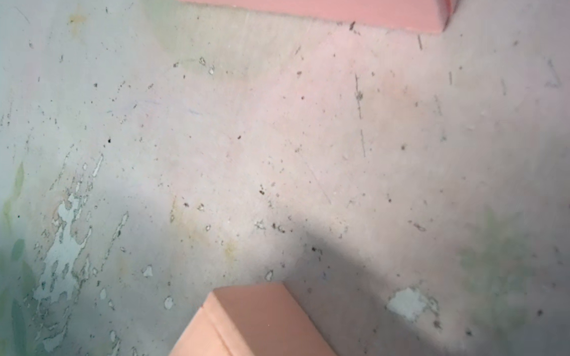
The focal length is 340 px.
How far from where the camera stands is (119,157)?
22.7 cm

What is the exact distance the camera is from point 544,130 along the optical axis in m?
0.095

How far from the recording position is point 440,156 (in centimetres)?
11.2

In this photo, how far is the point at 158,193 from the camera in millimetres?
201

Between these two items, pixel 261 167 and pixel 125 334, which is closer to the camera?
pixel 261 167

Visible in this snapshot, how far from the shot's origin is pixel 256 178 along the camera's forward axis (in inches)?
6.26

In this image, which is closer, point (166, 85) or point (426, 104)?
point (426, 104)

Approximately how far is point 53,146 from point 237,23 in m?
0.187

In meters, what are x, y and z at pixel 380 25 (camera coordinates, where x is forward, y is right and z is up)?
(0.130, 0.036, 0.052)

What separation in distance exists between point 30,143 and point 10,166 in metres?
0.040

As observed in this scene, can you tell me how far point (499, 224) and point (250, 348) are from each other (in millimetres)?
85

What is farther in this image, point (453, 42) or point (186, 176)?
point (186, 176)

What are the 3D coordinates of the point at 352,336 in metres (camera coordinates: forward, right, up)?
(0.121, 0.026, -0.057)

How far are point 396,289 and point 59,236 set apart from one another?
0.250 meters

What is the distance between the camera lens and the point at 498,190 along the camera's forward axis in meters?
0.100

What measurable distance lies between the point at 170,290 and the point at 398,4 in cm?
16.3

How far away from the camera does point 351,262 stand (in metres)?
0.126

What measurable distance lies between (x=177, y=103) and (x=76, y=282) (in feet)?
0.464

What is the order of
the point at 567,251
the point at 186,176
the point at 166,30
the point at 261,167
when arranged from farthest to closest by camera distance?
the point at 166,30 → the point at 186,176 → the point at 261,167 → the point at 567,251

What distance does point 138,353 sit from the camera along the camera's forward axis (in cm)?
19.6

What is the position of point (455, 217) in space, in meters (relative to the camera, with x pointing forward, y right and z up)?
(0.106, 0.057, -0.012)

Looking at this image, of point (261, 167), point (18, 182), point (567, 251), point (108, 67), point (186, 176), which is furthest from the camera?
point (18, 182)

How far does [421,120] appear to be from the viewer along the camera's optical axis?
118mm
